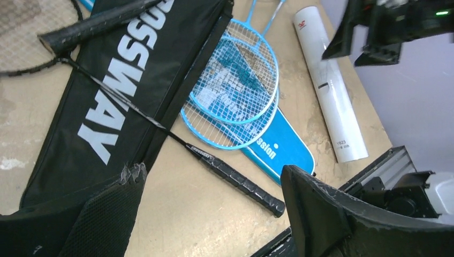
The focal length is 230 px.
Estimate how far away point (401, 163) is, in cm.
66.2
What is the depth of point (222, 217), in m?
0.371
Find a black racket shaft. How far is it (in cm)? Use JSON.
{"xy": [62, 39], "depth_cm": 30.3}
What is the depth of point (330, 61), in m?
0.551
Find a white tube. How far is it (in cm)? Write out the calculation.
Position in the image: (342, 126)
Opposite edges: (315, 89), (342, 80)
Size in the image = √((342 - 315)² + (89 - 80)²) = 28 px
Actual size ≈ 6.4 cm
Distance = focal length · actual size / size in the image = 230 · 6.4 / 28 = 52.6 cm
